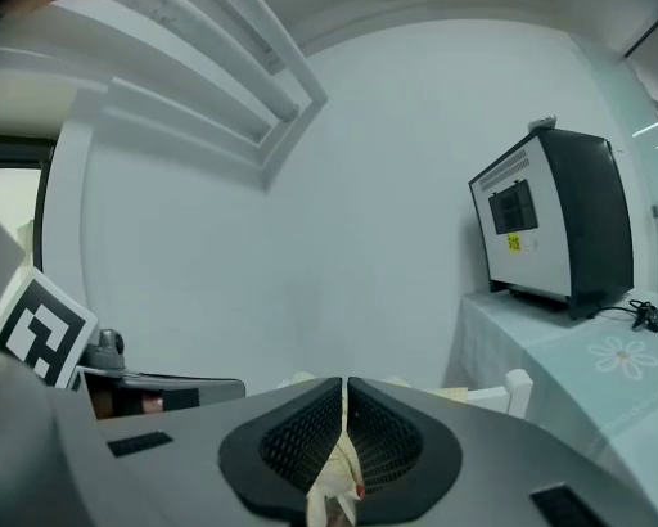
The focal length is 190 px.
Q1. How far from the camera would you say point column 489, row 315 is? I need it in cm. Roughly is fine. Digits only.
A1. 50

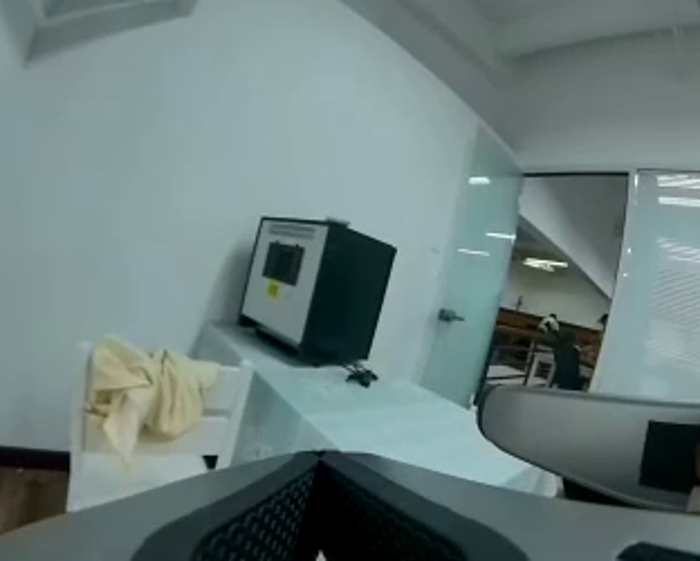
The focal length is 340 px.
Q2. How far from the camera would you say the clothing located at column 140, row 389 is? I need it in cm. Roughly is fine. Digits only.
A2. 51

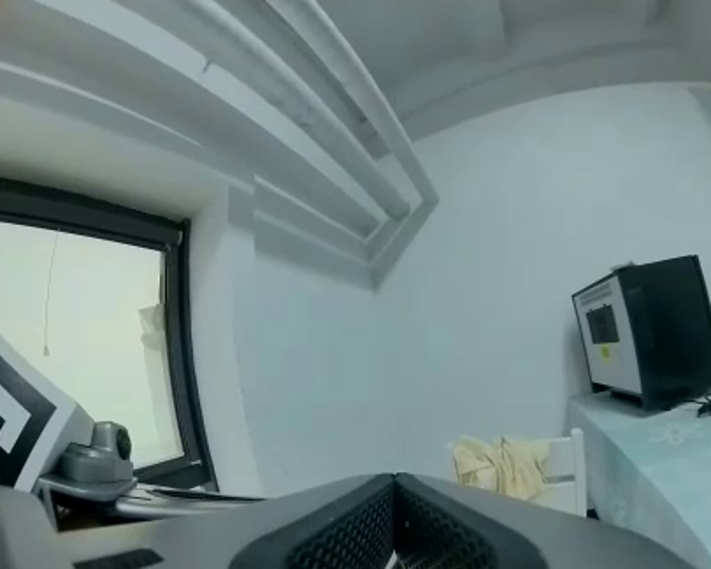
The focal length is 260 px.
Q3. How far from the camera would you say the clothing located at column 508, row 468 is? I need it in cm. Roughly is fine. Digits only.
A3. 45

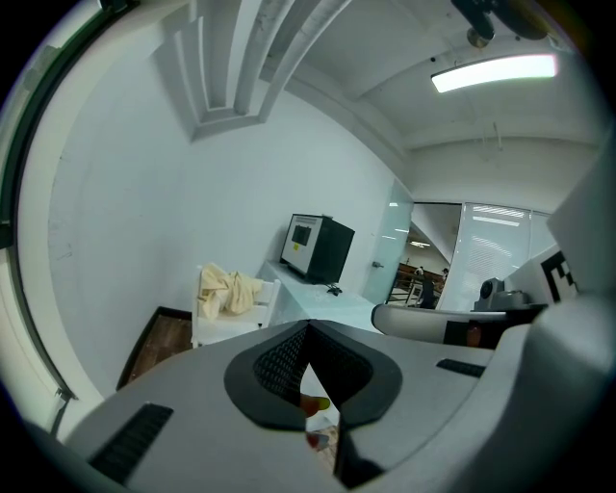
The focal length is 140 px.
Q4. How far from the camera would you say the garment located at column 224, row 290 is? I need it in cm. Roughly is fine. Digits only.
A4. 47

